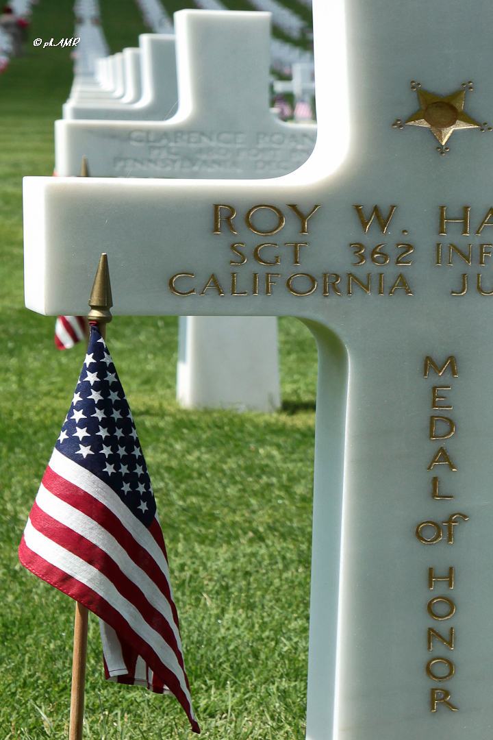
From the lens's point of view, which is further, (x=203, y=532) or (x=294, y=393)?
(x=294, y=393)

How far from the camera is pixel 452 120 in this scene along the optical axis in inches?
197

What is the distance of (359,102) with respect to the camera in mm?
4976

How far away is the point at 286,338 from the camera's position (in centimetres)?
1952

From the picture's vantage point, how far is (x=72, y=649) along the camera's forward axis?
722 cm

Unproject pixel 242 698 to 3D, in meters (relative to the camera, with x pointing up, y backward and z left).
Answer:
(-1.26, -6.52, 0.01)

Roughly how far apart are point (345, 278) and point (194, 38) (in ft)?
26.6

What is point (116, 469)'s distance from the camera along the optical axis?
4522mm

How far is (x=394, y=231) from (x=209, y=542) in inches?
186

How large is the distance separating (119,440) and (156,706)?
88.8 inches

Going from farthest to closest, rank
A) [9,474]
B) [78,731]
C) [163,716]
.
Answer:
[9,474] > [163,716] > [78,731]

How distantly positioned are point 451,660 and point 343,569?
1.56 ft

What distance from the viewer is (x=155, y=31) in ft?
236

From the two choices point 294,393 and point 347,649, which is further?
point 294,393

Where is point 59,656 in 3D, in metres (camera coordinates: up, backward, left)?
(-1.19, -7.07, 0.78)

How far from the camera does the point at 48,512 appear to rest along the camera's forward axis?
454 cm

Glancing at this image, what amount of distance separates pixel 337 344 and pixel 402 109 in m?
0.74

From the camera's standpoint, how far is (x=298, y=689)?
21.8 feet

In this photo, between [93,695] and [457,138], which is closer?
[457,138]

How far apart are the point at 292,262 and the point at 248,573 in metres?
4.01

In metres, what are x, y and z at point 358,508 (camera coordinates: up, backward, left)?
(-0.42, -5.18, -0.34)

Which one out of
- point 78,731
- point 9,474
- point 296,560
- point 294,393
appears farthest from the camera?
point 294,393

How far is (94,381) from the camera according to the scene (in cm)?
453
